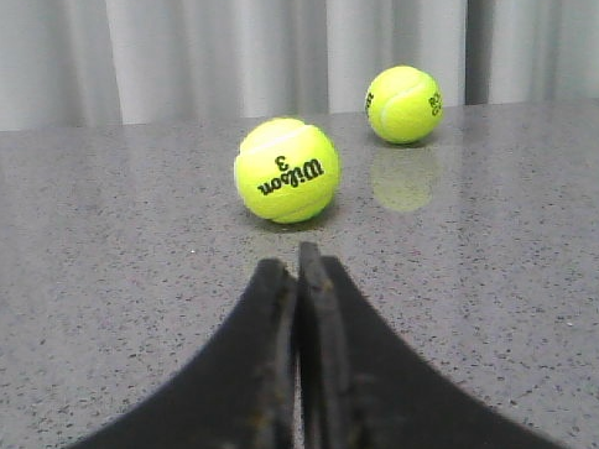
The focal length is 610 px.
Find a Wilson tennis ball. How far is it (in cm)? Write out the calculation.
Location: (402, 97)
Edge pixels: (365, 104), (441, 104)
Size in pixels = 441 - 365 = 76 px
True size ≈ 6.4 cm
Distance from the camera = focal length · true size / size in pixels = 610 · 6.4 / 76 = 51.4 cm
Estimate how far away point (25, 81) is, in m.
0.66
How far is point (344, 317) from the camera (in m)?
0.09
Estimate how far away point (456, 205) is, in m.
0.41
